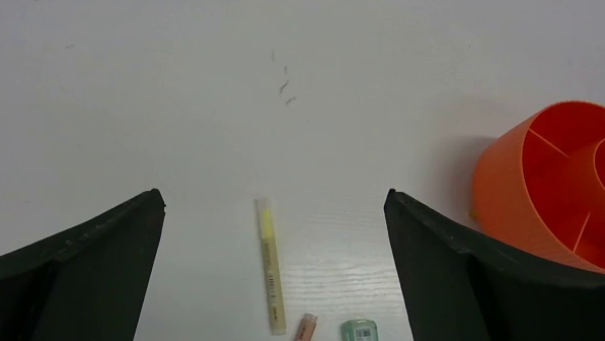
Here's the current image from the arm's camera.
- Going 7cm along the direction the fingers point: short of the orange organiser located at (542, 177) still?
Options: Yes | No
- Yes
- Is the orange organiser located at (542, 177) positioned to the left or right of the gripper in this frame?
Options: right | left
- right
